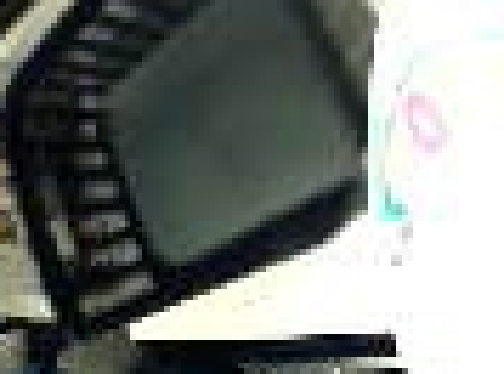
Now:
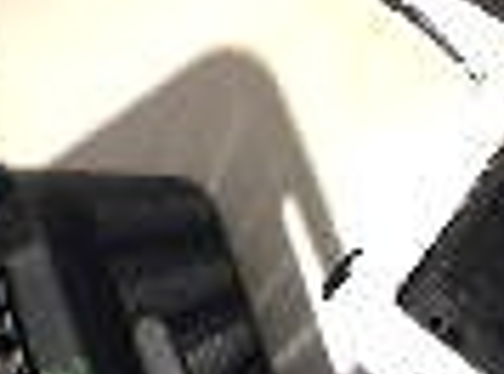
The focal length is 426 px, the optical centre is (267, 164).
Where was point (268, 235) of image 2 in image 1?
out of view
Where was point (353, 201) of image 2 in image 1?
out of view
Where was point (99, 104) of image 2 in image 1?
out of view
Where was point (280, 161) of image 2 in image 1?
out of view
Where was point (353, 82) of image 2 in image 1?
out of view
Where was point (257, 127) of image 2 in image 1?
out of view
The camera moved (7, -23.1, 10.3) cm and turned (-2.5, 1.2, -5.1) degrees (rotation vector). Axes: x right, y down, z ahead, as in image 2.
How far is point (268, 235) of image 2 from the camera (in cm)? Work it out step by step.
In image 1: out of view, so can't triangulate
Depth by eye ≈ 26.4 cm
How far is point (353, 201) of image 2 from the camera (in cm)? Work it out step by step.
In image 1: out of view, so can't triangulate
Depth by eye ≈ 23.6 cm
